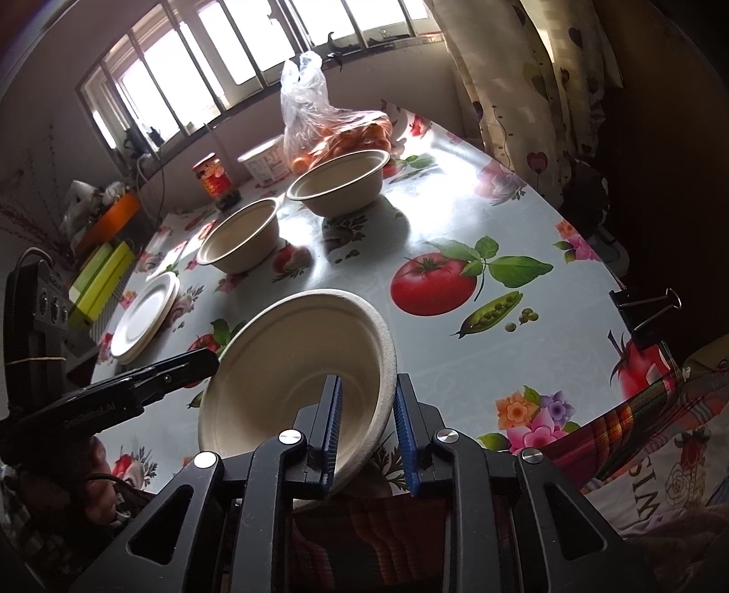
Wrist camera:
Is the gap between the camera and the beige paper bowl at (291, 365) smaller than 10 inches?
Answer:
Yes
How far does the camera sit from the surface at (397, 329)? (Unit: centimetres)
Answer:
20.0 centimetres
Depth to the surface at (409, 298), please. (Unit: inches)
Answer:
8.4 inches
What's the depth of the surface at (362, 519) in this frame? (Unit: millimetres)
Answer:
122 millimetres
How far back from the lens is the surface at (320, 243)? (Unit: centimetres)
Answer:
31.2 centimetres
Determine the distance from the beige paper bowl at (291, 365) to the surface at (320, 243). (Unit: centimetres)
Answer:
17.1 centimetres
